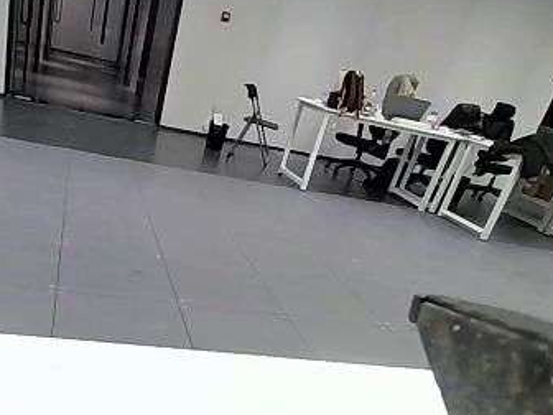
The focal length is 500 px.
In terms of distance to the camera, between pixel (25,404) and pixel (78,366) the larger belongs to pixel (78,366).
